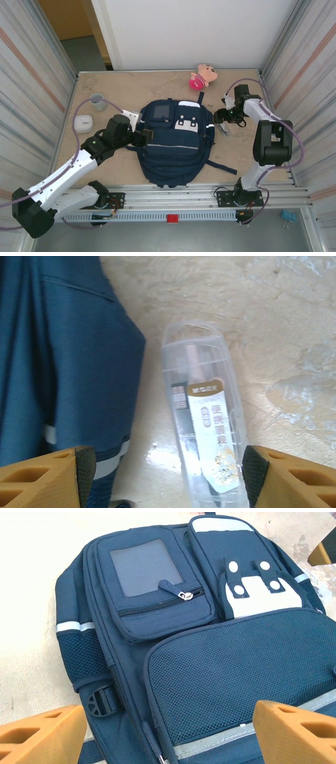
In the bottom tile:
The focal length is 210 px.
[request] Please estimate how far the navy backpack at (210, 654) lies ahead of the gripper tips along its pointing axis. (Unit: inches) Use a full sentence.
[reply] Measured along the approach axis, the fingertips are short of the navy backpack at (210, 654) by 3.8 in.
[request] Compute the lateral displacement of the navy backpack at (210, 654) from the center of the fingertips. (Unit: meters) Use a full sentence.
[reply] For the fingers to line up with the navy backpack at (210, 654), the hand should shift 0.037 m right.
